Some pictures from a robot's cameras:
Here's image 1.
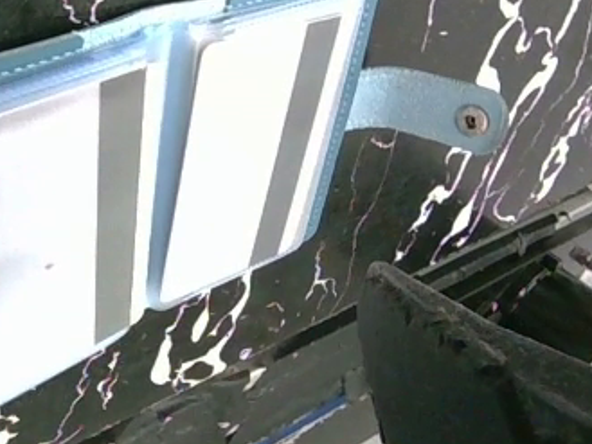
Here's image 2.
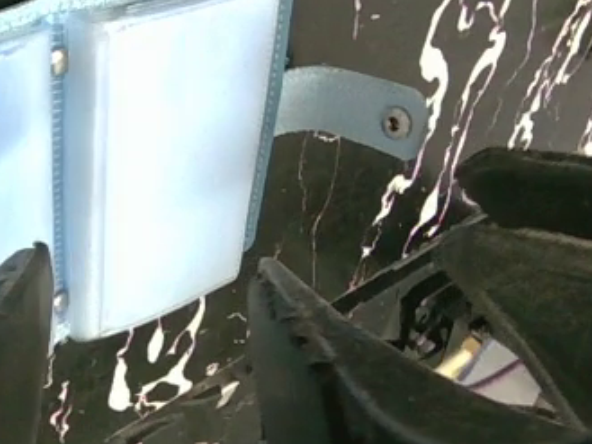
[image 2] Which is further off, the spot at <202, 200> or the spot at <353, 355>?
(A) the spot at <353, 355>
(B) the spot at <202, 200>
(B)
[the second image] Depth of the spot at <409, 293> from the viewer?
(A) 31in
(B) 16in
(B)
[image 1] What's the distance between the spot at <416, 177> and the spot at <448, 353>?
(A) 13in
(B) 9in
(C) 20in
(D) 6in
(B)
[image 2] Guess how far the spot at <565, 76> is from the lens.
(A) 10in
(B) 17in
(B)
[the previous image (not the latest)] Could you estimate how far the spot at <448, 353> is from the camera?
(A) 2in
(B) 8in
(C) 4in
(C)
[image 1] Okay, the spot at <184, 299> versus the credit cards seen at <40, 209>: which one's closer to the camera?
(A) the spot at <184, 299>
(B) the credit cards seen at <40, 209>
(B)
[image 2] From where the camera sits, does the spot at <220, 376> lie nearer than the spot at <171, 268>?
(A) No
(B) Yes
(A)
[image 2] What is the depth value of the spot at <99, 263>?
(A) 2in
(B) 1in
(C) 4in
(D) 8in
(D)
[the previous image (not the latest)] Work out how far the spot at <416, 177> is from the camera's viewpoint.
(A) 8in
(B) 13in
(B)
